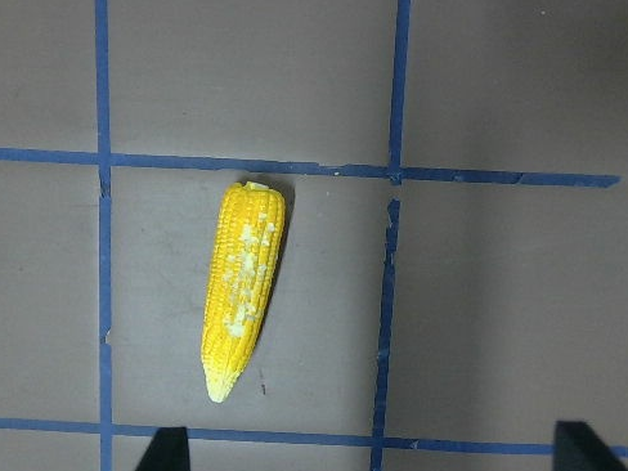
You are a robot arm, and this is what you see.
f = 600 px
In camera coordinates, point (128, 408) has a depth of 527 mm.
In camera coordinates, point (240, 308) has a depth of 467 mm.
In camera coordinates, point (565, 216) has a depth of 490 mm.
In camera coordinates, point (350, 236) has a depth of 496 mm.
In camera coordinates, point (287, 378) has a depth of 519 mm.
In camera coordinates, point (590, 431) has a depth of 137 mm.
